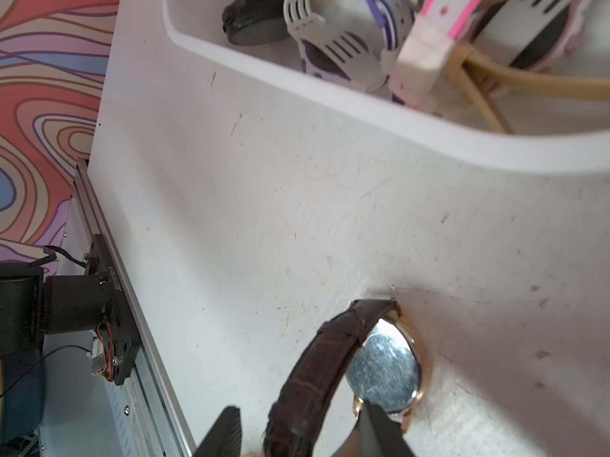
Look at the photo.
- gripper lateral delta to the brown-strap watch near (x=386, y=371) (centimetres; count right as positive): 3.3
- remaining stroke from fingertips to the brown-strap watch near (x=386, y=371) (centimetres): 3.3
